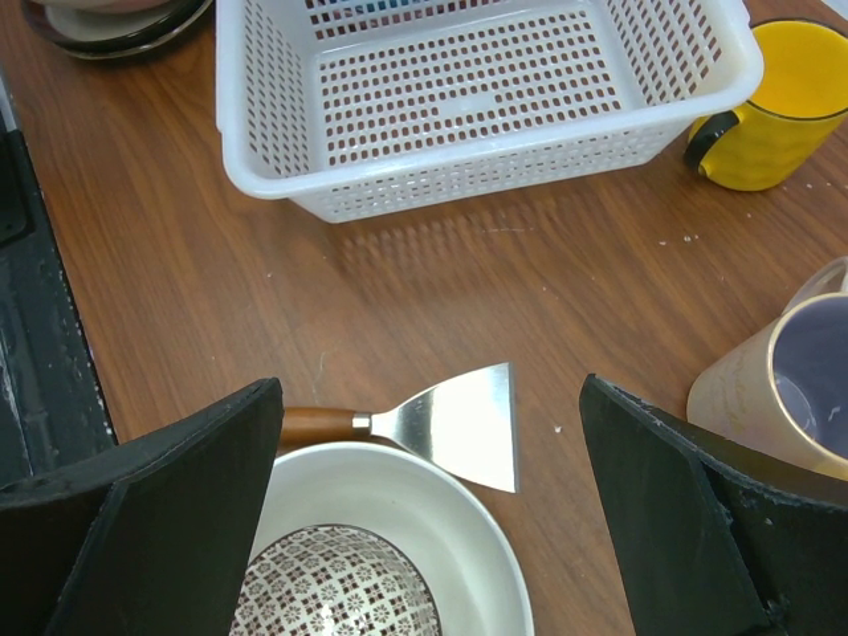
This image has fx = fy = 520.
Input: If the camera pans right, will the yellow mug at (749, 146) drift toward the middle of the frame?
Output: Yes.
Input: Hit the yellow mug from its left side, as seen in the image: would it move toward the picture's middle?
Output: No.
